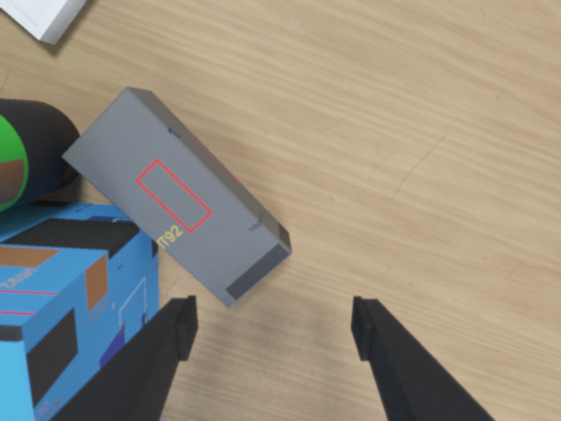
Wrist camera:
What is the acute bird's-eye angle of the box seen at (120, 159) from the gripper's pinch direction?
47°
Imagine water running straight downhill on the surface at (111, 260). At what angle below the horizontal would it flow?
90°
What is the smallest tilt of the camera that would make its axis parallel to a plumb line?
16°
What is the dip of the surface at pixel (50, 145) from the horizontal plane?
90°
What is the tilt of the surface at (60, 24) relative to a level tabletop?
90°
